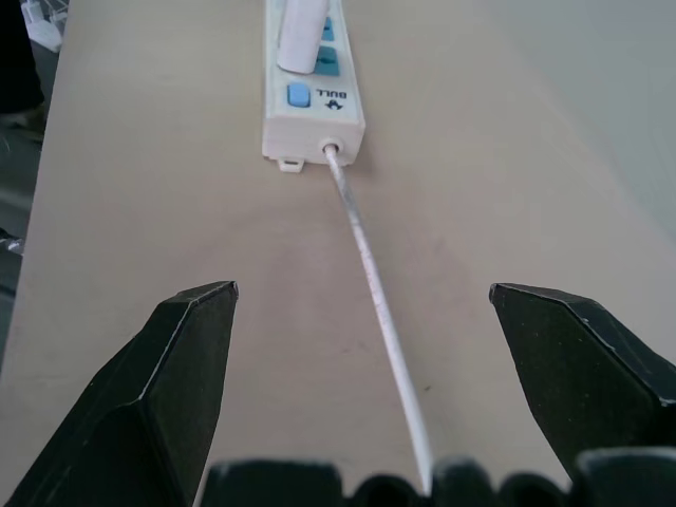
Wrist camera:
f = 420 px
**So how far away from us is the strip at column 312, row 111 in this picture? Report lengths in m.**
Approx. 0.229 metres.

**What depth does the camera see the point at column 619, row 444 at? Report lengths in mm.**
Approx. 62 millimetres.

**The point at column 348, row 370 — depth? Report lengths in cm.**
Approx. 18.6 centimetres.

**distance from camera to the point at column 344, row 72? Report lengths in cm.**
Approx. 25.7 centimetres.

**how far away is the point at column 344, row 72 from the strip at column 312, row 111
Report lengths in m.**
Approx. 0.048 metres.

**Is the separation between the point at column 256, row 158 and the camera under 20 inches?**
Yes.

